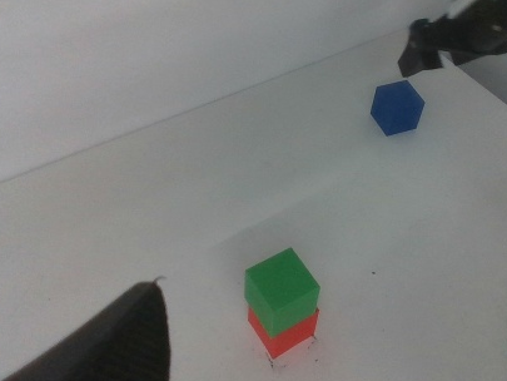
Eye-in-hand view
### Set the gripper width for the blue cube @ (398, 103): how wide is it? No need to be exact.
Approximately 0.08 meters.

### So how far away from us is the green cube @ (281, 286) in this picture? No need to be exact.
The green cube @ (281, 286) sits about 0.50 meters away.

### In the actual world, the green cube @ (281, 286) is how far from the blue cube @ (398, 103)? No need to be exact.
Around 0.35 meters.

